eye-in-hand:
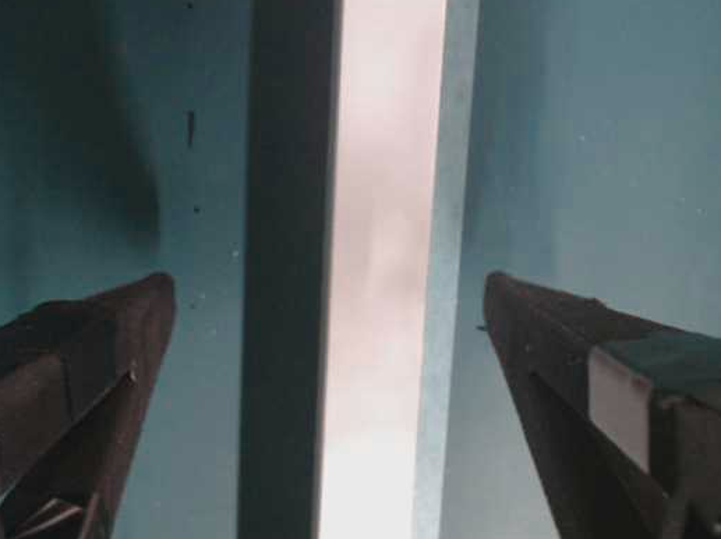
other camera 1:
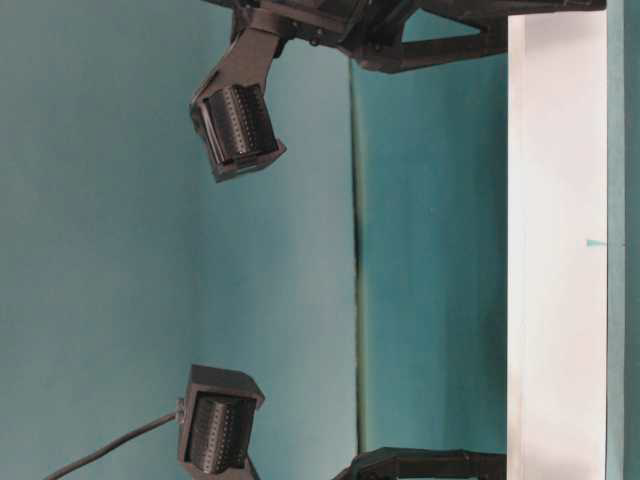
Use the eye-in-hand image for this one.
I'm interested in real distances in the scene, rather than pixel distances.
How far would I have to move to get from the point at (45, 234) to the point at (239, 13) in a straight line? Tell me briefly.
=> About 4.9 centimeters, straight-line.
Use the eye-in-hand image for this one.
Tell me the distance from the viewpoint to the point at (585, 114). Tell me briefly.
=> The point at (585, 114) sits about 15.5 centimeters away.
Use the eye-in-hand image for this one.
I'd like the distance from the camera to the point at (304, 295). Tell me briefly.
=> Maybe 15.0 centimeters.
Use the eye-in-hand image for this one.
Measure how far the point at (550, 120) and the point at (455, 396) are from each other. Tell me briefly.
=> approx 5.3 centimeters
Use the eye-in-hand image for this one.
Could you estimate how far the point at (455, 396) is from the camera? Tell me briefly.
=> Close to 16.5 centimeters.
